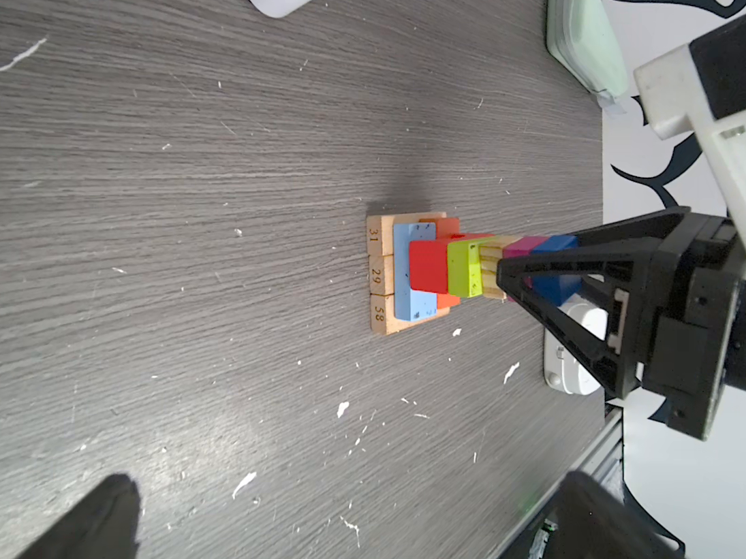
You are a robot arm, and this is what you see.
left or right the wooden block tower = right
